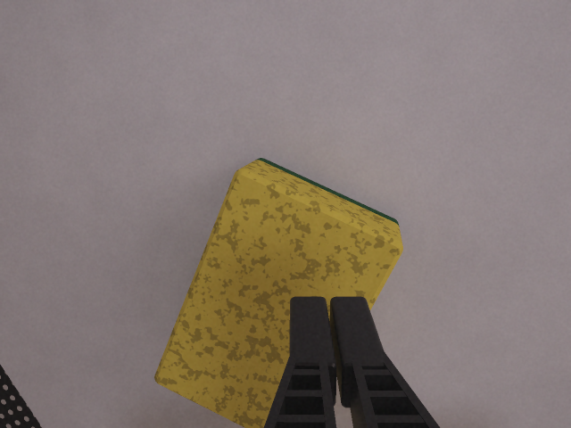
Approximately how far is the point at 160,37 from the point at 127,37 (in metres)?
0.016

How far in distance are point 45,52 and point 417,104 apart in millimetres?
174

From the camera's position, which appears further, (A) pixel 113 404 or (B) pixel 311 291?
(A) pixel 113 404

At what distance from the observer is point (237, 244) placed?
0.607 ft

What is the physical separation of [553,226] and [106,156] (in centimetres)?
20.6

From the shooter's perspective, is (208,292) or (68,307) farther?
(68,307)

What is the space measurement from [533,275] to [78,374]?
9.57 inches

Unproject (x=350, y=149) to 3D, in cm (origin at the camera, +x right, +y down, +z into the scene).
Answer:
(2.8, -2.8, 20.2)

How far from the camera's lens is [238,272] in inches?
7.40

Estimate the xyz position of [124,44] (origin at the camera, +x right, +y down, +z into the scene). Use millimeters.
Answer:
(-73, -77, 209)

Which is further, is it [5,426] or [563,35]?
[5,426]

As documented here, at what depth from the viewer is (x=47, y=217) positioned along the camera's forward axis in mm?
239

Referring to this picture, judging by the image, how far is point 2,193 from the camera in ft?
0.790

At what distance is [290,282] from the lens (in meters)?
0.185

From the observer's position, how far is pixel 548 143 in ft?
0.615

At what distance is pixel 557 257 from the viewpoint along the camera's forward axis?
19.8cm

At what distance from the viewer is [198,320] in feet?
0.647

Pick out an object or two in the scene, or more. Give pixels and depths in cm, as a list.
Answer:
- sponge (257, 279): 18.7 cm
